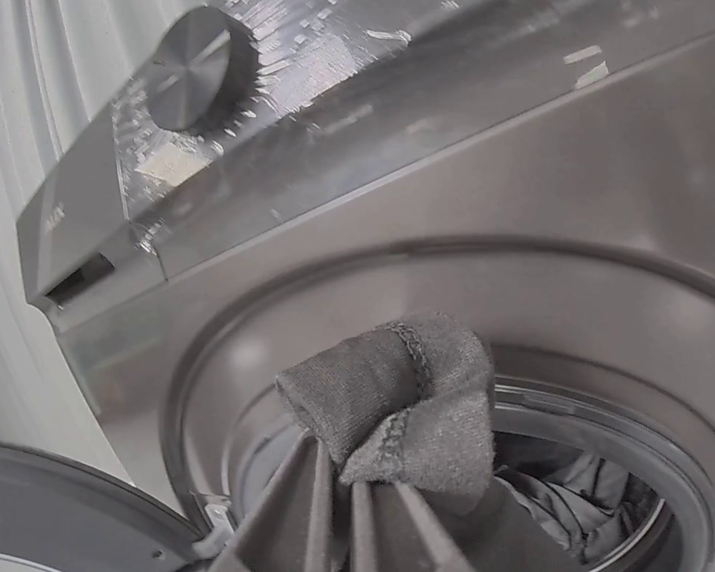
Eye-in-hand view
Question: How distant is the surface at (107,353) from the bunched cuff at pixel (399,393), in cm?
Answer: 26.7 cm

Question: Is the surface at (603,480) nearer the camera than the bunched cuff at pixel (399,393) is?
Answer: no

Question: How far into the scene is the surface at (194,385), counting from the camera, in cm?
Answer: 24.0 cm

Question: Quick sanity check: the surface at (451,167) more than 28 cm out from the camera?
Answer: no

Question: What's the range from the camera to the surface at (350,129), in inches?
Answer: 5.4 in

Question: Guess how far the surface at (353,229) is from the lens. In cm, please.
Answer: 15.2 cm

